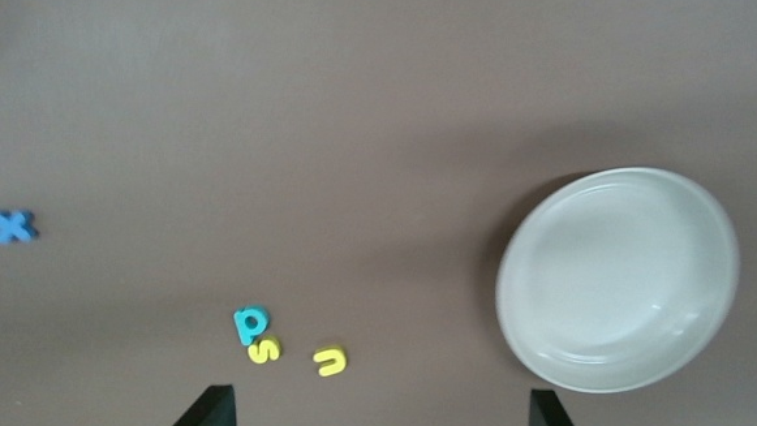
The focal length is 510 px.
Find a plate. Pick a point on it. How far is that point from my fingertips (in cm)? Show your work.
Where the fingertips would meet: at (386, 400), depth ≈ 16.4 cm
Plate: at (618, 274), depth ≈ 42.8 cm
Ahead = object depth - fingertip depth = 42.8 - 16.4 = 26.4 cm
Right of the fingertips ≈ 17.9 cm
Down from the fingertips ≈ -1.1 cm
Total distance = √(ahead² + right² + down²) = √(26.4² + 17.9² + (-1.1)²) = 31.9 cm
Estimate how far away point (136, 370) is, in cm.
42.4
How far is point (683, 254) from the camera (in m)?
0.425
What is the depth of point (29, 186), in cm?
37.8
